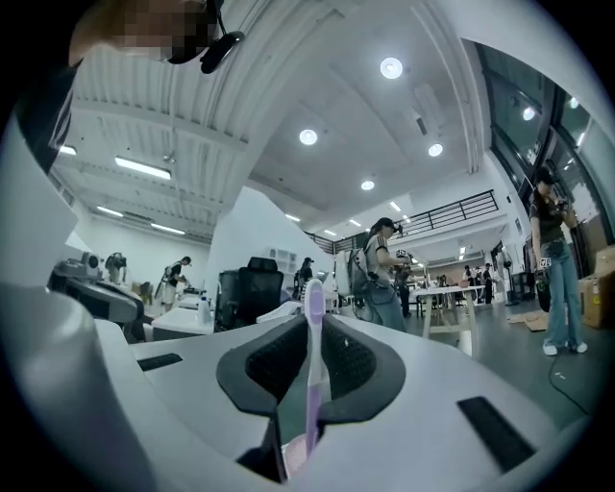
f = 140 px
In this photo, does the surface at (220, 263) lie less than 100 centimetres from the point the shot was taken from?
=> No
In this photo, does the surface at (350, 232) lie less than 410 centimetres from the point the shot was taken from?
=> No
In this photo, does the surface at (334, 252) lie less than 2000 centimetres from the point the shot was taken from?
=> Yes
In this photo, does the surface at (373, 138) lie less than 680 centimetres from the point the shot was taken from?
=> Yes
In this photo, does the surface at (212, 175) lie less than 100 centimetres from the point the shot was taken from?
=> No
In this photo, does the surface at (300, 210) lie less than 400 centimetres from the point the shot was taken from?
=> No
